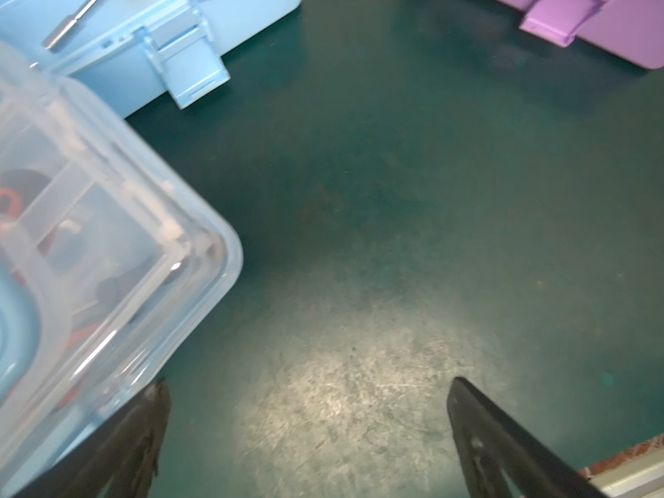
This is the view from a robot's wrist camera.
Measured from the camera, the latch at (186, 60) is 0.211 metres away.
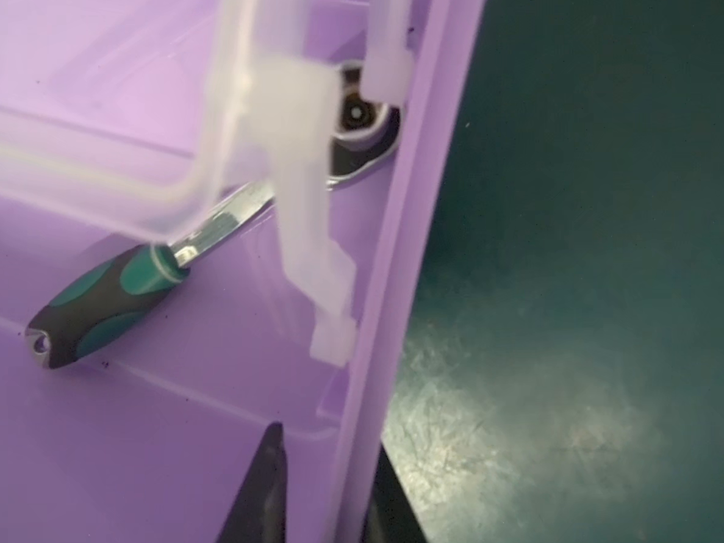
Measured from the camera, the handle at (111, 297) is 0.137 metres away.
